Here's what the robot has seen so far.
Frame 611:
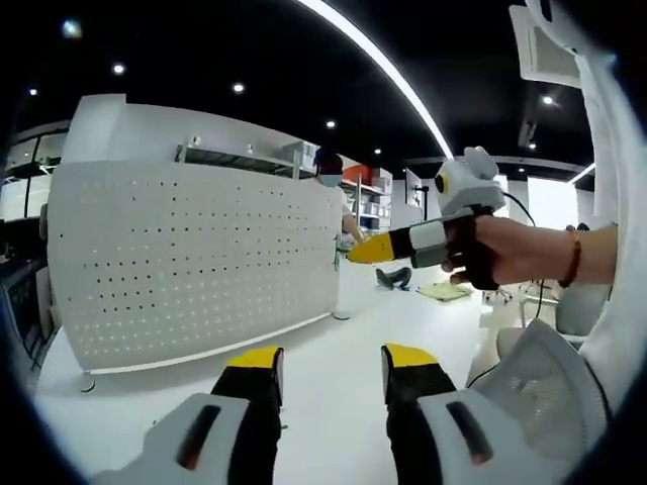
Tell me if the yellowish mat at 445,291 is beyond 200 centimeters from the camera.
no
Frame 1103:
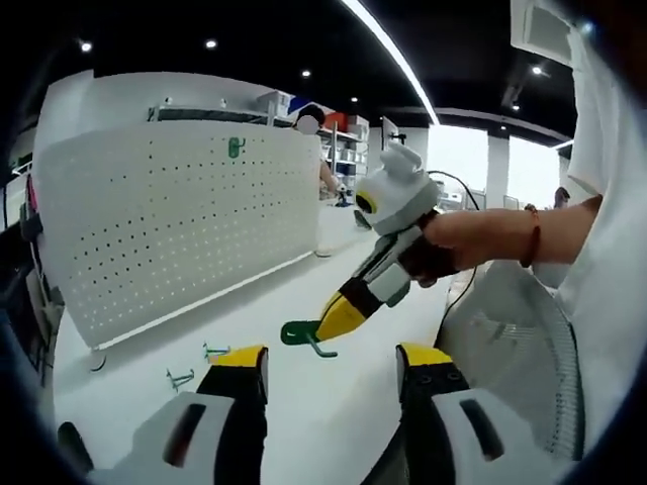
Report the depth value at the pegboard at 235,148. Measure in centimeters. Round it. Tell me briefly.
Maybe 38 centimeters.
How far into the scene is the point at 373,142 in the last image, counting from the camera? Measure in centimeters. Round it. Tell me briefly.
514 centimeters from the camera.
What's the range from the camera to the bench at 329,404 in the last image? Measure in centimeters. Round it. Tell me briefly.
The bench at 329,404 in the last image sits about 21 centimeters away.
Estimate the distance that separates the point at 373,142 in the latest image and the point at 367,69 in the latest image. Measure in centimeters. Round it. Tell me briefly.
Just about 254 centimeters.
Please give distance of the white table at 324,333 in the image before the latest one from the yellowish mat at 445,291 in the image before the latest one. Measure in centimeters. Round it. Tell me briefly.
It's about 60 centimeters.
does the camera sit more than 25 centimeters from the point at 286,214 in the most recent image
yes
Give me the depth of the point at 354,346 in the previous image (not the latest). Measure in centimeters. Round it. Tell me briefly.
45 centimeters or so.
